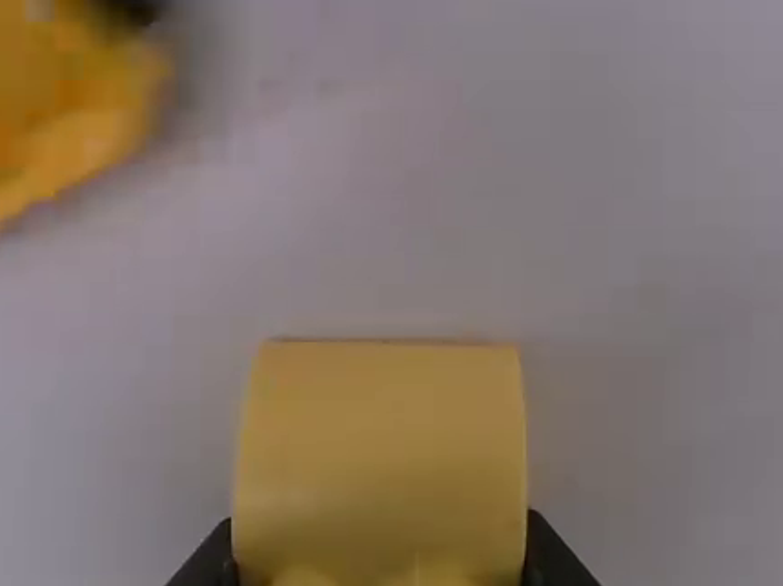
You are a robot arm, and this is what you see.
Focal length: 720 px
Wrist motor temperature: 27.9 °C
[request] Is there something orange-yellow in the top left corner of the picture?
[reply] Yes, there is.
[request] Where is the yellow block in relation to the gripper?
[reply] The yellow block is between the gripper's two dark fingers.
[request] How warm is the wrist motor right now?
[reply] 27.9 °C
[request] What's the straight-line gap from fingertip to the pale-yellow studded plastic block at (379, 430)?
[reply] 2.5 centimeters
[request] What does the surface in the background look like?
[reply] It is a plain, greyish surface with a slight purple tint.
